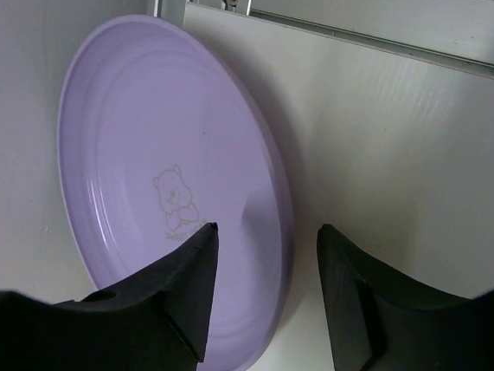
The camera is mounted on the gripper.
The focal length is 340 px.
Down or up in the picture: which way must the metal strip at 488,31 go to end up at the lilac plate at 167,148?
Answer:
down
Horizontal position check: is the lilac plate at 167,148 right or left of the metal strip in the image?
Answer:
left
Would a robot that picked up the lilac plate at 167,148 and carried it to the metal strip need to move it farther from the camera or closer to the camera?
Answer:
closer
